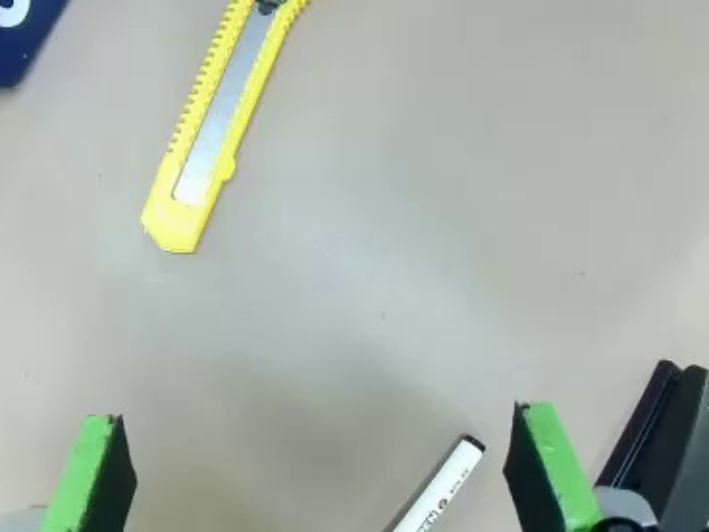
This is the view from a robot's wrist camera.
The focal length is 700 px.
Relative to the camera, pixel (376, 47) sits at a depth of 265 mm.
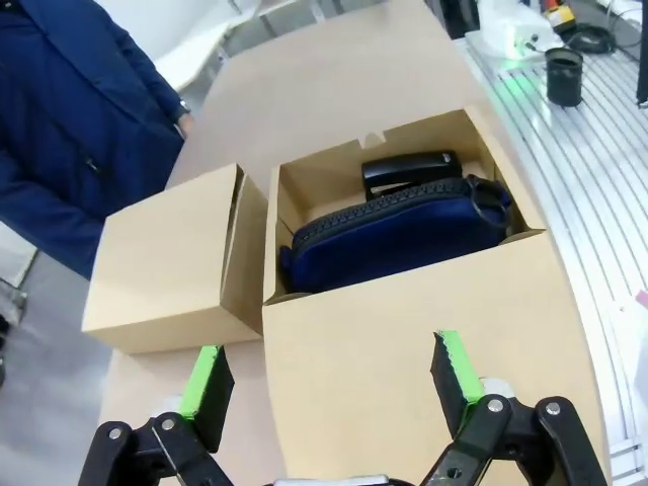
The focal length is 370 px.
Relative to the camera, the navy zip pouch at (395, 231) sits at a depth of 294 mm.
